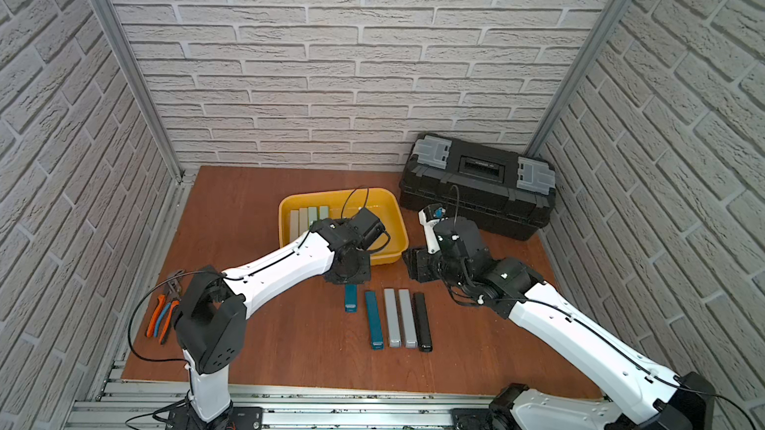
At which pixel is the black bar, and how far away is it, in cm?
(424, 341), 85.8 cm
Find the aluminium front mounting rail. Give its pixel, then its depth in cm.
(126, 420), 65.8 cm
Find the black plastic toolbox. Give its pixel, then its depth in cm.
(499, 191), 96.4 cm
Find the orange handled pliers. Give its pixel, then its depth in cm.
(161, 299), 91.9 cm
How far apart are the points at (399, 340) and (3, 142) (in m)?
0.861
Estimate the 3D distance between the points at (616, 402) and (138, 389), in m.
0.902
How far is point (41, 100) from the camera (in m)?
0.668
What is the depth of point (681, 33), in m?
0.683
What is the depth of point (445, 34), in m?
0.905
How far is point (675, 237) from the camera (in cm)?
69.6
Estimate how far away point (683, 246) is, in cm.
67.9
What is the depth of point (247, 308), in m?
0.475
